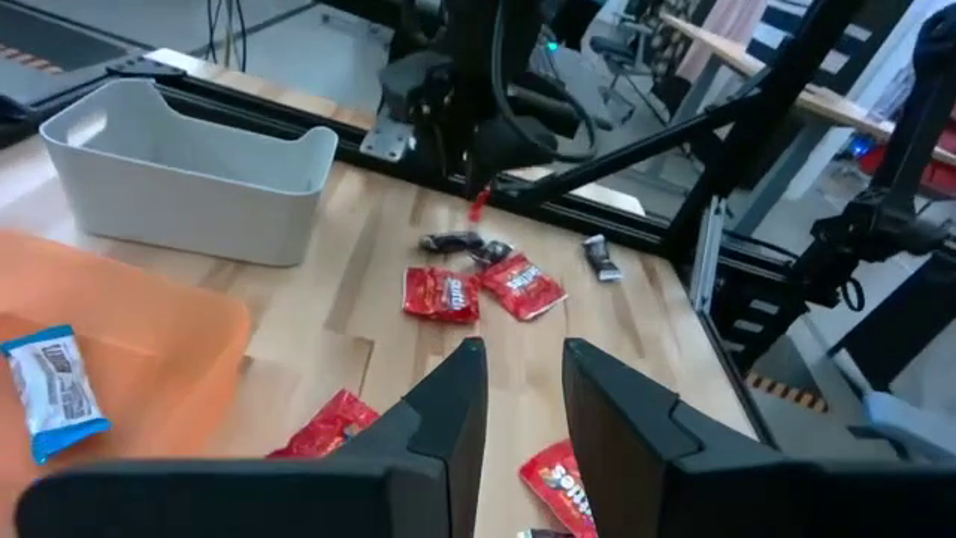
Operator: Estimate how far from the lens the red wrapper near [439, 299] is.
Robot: Approx. 44.0 cm
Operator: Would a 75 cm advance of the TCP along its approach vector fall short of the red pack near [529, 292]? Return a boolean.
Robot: False
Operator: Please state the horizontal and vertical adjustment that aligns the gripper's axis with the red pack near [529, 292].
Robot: Right 3.7 cm / down 13.4 cm
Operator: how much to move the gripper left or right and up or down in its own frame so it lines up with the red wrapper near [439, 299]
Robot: Left 5.0 cm / down 11.7 cm
